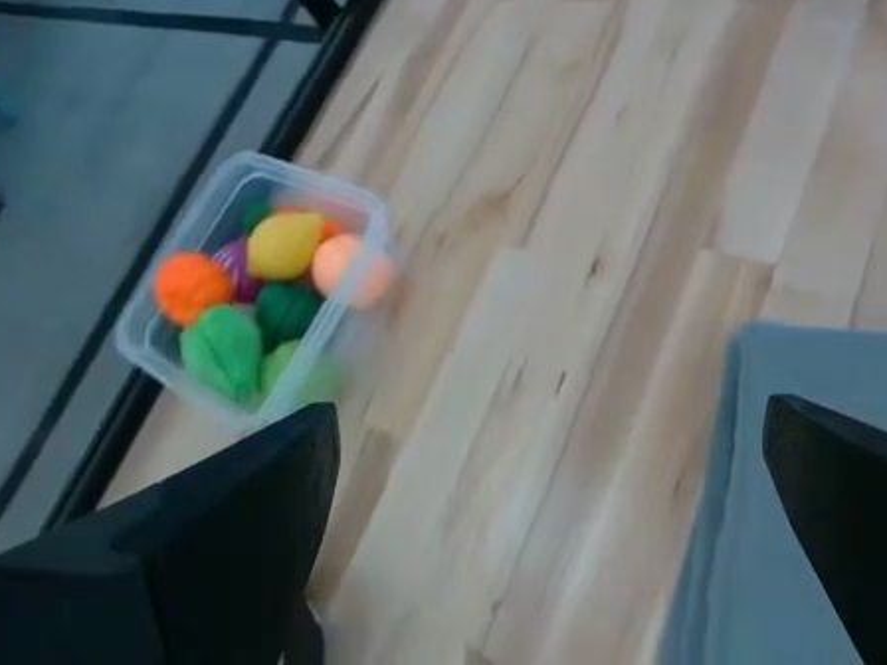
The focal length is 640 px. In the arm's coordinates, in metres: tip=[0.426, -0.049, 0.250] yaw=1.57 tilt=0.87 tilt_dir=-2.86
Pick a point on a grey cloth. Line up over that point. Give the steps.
Grey cloth: at (753, 616)
Spot straight below the gripper: (672, 569)
Offset right in the image: about 0.035 m
Offset up in the image: about -0.023 m
Image right, in the arm's axes = (cos(yaw), sin(yaw)) = (cos(1.57), sin(1.57)) = (0.001, 1.000)
Image up, in the arm's axes = (-sin(yaw), cos(yaw)) = (-1.000, 0.001)
Move = offset right * image right + offset up * image up = 0.035 * (0.001, 1.000) + (-0.023) * (-1.000, 0.001) = (0.023, 0.035) m
New position = tip + move = (0.426, -0.049) + (0.023, 0.035) = (0.449, -0.014) m
Distance to move = sqrt(0.023^2 + 0.035^2) = 0.042 m
Lined up before moving (within 0.02 m)? 0.042 >= 0.02, so no
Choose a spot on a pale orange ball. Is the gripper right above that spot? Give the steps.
Pale orange ball: at (339, 250)
Spot straight below the gripper: (672, 569)
Offset right in the image: about -0.185 m
Offset up in the image: about 0.200 m
Image right, in the arm's axes = (cos(yaw), sin(yaw)) = (cos(1.57), sin(1.57)) = (0.001, 1.000)
Image up, in the arm's axes = (-sin(yaw), cos(yaw)) = (-1.000, 0.001)
Move = offset right * image right + offset up * image up = -0.185 * (0.001, 1.000) + 0.200 * (-1.000, 0.001) = (-0.200, -0.185) m
New position = tip + move = (0.426, -0.049) + (-0.200, -0.185) = (0.226, -0.234) m
Distance to move = sqrt((-0.200)^2 + (-0.185)^2) = 0.272 m
Lined up (within 0.02 m)? 0.272 >= 0.02, so no
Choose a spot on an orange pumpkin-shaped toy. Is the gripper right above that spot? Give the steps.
Orange pumpkin-shaped toy: at (195, 287)
Spot straight below the gripper: (672, 569)
Offset right in the image: about -0.277 m
Offset up in the image: about 0.176 m
Image right, in the arm's axes = (cos(yaw), sin(yaw)) = (cos(1.57), sin(1.57)) = (0.001, 1.000)
Image up, in the arm's axes = (-sin(yaw), cos(yaw)) = (-1.000, 0.001)
Move = offset right * image right + offset up * image up = -0.277 * (0.001, 1.000) + 0.176 * (-1.000, 0.001) = (-0.176, -0.277) m
New position = tip + move = (0.426, -0.049) + (-0.176, -0.277) = (0.250, -0.326) m
Distance to move = sqrt((-0.176)^2 + (-0.277)^2) = 0.328 m
Lined up (within 0.02 m)? 0.328 >= 0.02, so no
